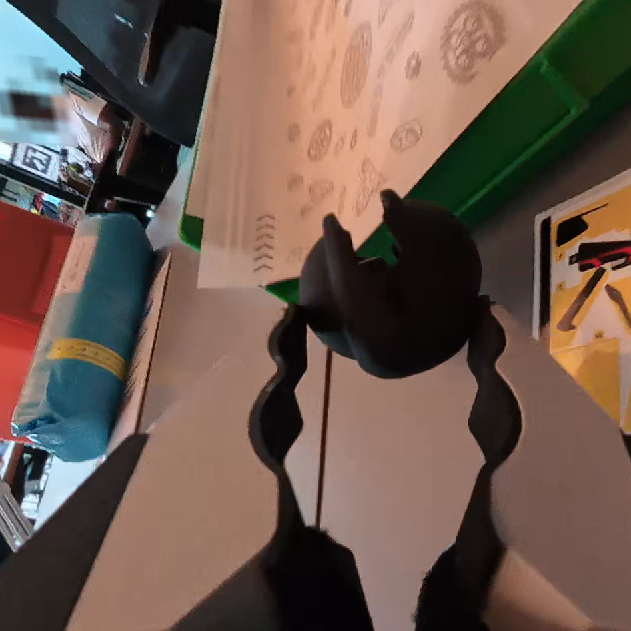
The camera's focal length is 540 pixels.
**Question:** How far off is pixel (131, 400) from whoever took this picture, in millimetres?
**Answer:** 746 mm from the camera.

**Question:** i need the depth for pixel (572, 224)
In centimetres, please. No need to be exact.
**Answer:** 18 cm from the camera.

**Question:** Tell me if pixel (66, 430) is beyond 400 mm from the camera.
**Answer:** yes

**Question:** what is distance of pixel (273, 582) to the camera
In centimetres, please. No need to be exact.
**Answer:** Its depth is about 7 cm.

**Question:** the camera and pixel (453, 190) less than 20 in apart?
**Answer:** yes

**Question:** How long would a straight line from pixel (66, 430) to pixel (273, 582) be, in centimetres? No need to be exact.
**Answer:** ~76 cm

